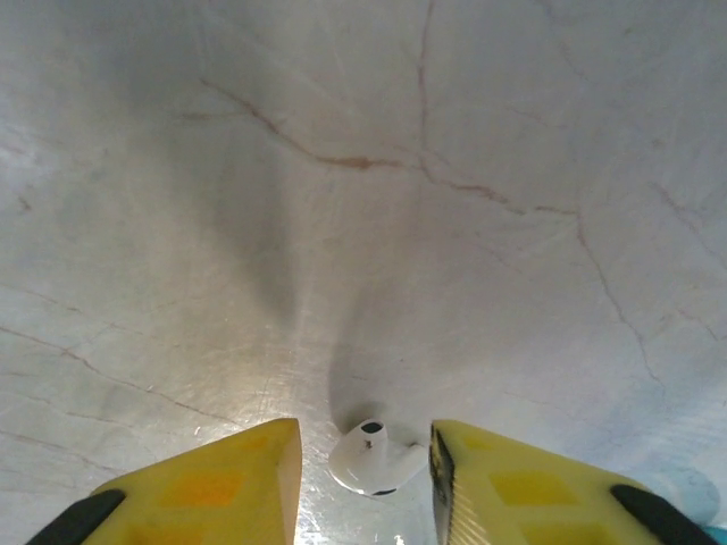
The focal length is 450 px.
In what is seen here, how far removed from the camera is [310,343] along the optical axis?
0.087m

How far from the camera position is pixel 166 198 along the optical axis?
6.1 centimetres

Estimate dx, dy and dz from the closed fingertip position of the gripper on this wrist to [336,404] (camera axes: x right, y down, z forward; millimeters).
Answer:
(-6, -5, 10)

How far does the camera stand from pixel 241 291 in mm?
75

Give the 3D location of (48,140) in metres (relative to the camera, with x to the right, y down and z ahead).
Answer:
(-0.037, -0.016, 0.053)

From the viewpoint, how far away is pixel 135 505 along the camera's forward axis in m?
0.060

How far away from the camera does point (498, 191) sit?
0.076 m

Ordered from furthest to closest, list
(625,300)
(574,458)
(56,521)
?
(574,458) > (625,300) > (56,521)

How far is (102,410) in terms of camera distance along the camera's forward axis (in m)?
0.084

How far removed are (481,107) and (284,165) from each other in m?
0.030

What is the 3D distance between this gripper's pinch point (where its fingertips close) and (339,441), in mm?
22

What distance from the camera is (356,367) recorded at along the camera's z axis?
0.096 m

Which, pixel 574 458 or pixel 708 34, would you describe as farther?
pixel 574 458

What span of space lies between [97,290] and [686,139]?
0.339 feet

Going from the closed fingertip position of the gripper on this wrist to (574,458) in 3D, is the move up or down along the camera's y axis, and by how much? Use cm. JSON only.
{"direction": "down", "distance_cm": 3.3}

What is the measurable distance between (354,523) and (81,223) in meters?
0.132

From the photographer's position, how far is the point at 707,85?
0.074 metres

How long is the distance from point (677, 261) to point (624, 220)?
2.6cm

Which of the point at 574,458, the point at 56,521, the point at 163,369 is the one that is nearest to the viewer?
the point at 56,521

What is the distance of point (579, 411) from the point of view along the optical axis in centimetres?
14.1

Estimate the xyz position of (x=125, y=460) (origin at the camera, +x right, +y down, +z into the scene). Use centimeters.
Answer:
(-5.0, 4.0, 9.5)

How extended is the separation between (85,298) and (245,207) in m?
0.029

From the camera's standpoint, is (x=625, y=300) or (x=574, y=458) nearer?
(x=625, y=300)

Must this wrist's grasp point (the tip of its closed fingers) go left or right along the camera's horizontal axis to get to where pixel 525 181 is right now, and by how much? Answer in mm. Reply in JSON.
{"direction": "right", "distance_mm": 27}

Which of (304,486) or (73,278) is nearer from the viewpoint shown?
(73,278)

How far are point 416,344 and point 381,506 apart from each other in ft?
0.259

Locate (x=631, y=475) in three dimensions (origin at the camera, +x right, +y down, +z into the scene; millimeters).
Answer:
(122, 90, 197)
